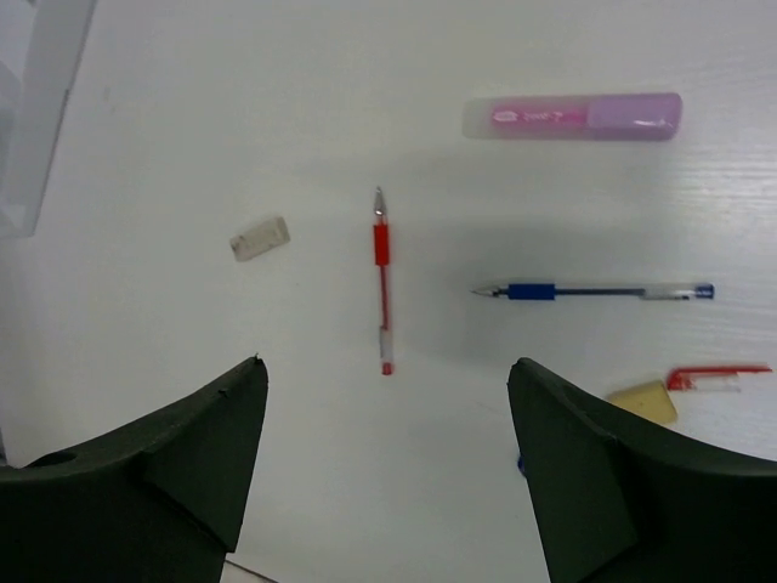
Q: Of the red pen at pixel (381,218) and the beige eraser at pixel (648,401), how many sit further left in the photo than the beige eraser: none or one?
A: one
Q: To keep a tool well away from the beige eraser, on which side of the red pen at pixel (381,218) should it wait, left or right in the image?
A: left
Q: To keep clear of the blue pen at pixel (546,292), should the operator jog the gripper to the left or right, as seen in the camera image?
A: left
